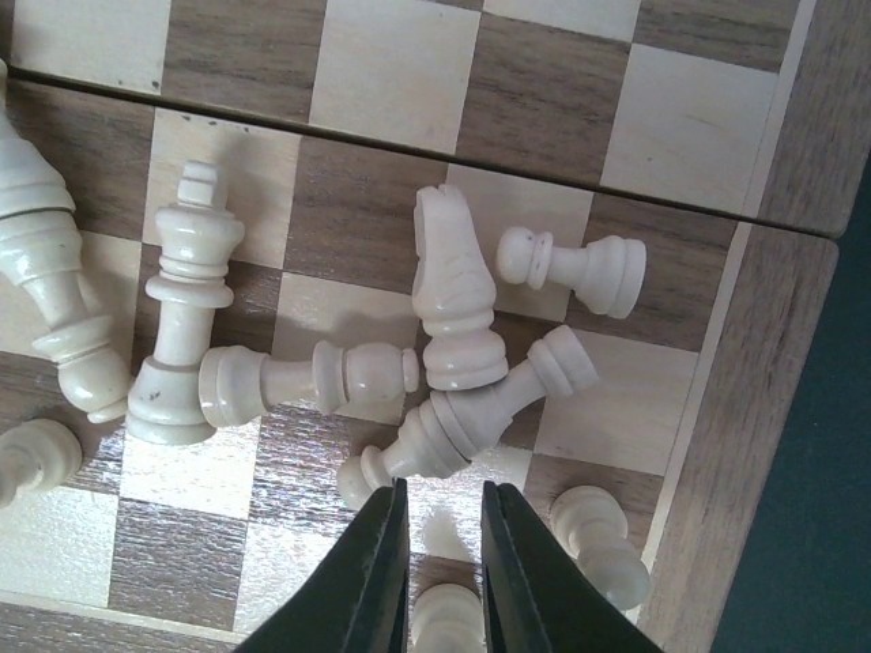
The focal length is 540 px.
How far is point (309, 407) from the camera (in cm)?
11.9
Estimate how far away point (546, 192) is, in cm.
11.0
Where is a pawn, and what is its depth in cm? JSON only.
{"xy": [603, 271], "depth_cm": 10.0}
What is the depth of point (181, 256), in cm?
9.8
